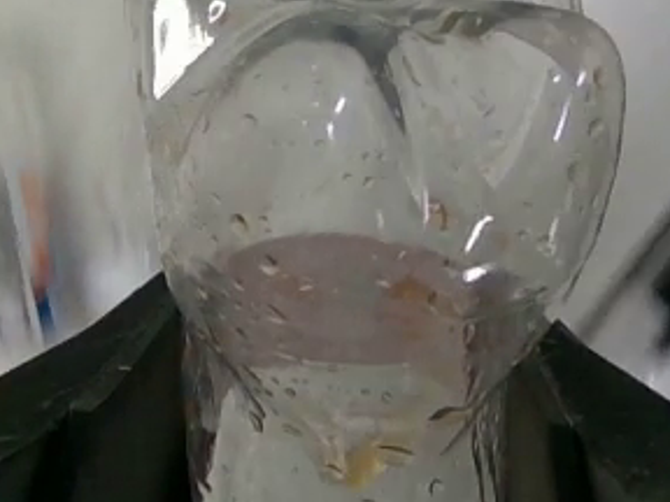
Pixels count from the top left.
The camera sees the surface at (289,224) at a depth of 11 centimeters.
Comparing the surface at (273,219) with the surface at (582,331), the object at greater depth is the surface at (582,331).
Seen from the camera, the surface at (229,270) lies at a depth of 11 centimeters.
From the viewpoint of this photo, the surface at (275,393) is 11 centimeters away.
